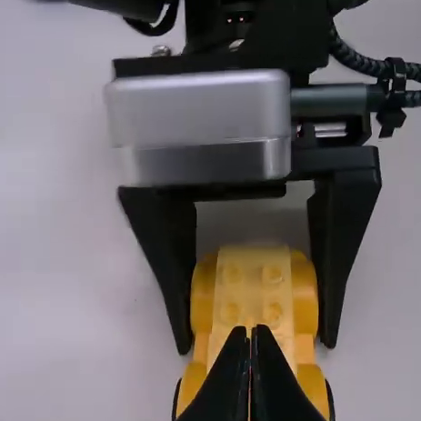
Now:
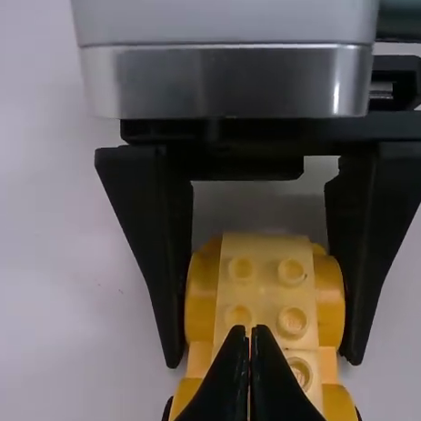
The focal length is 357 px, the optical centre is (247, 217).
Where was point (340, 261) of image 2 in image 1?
[315, 263]
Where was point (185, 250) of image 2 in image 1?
[190, 257]
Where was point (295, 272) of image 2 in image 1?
[275, 275]
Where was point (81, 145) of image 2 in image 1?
[105, 174]
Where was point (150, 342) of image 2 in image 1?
[164, 332]
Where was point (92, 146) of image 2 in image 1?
[114, 174]
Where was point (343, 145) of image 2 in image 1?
[303, 173]
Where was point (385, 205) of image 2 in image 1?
[339, 218]
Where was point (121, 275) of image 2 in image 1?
[140, 280]
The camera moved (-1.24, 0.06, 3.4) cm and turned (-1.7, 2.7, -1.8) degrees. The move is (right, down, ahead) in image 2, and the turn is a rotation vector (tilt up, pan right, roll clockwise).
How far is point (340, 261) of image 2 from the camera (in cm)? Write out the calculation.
Match in image 1: (315, 263)
Lens distortion: small
With the camera's turn undone = (315, 263) rotated by (1.7, -2.7, 1.8) degrees = (296, 254)
Parallax in x = 296 − 340 = -44 px
Pixels from centre = 296 − 247 = 49 px
Depth = (focal length × move right − pixels from centre × move ahead) ÷ parallax = (357 × (-1.24) − 49 × 3.4) ÷ (-44) = (-442.68 − 166.6) ÷ (-44) = -609.28 ÷ (-44) = 13.8 cm
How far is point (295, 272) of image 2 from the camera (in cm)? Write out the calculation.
Match in image 1: (275, 275)
Lens distortion: small
With the camera's turn undone = (275, 275) rotated by (1.7, -2.7, 1.8) degrees = (256, 265)
Parallax in x = 256 − 295 = -39 px
Pixels from centre = 256 − 247 = 9 px
Depth = (focal length × move right − pixels from centre × move ahead) ÷ parallax = (357 × (-1.24) − 9 × 3.4) ÷ (-39) = (-442.68 − 30.6) ÷ (-39) = -473.28 ÷ (-39) = 12.1 cm
